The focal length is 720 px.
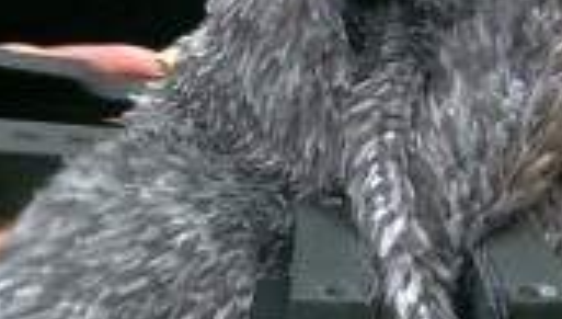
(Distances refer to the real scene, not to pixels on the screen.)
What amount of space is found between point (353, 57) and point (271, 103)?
0.044 ft

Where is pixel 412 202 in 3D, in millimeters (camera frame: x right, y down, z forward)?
(17, 5, 88)

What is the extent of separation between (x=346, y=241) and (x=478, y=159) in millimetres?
20

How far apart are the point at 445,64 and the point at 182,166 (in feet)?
0.142

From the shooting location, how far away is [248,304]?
0.091 meters

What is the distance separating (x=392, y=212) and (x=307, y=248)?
0.012 m

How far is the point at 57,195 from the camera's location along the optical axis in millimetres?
111

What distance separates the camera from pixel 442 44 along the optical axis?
0.095m

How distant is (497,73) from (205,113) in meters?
0.047

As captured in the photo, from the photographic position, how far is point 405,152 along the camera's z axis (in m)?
0.091

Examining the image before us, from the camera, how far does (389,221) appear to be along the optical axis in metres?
0.086

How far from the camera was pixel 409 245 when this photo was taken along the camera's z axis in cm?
8.4

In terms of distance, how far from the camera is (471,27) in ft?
0.304

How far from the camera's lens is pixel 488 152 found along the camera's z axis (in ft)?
0.287

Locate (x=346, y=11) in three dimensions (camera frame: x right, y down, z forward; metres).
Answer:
(0.010, -0.021, 0.103)

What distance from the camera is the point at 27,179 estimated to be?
0.596ft

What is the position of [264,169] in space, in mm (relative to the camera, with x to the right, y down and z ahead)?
(-2, 2, 106)

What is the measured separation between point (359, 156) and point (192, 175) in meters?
0.030
